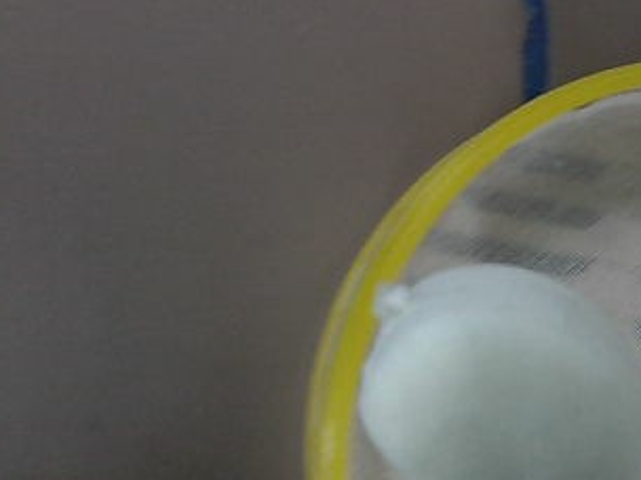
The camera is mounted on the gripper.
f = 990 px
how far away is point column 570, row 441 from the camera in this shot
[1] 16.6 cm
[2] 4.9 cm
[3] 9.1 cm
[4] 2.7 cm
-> [1] 16.6 cm
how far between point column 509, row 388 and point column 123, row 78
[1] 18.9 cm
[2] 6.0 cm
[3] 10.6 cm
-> [1] 18.9 cm
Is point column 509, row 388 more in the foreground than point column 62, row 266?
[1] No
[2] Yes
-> [2] Yes
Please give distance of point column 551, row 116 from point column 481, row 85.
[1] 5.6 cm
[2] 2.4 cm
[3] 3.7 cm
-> [1] 5.6 cm
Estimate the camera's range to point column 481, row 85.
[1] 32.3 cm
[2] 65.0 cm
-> [1] 32.3 cm
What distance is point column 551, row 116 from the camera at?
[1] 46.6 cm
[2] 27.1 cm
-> [2] 27.1 cm
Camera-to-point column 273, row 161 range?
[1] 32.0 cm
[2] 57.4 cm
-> [1] 32.0 cm
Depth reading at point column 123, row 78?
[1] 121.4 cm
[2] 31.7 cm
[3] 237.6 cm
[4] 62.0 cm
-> [2] 31.7 cm
